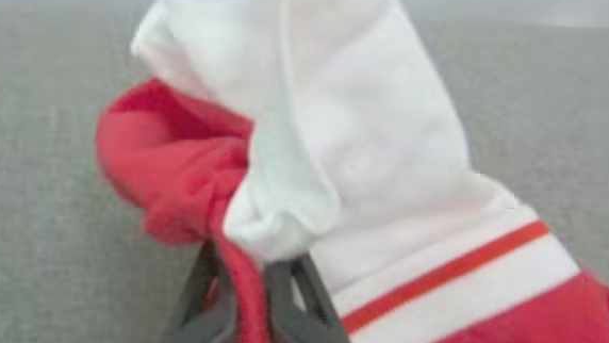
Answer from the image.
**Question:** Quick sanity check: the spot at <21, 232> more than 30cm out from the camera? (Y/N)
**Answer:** N

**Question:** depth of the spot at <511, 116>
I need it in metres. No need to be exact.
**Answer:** 0.27m

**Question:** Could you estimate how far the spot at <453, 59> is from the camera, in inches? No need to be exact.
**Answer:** 12in

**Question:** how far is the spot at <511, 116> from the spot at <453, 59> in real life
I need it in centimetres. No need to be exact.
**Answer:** 5cm

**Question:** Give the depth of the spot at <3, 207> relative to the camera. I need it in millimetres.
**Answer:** 162mm

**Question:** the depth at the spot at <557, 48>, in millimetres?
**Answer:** 340mm

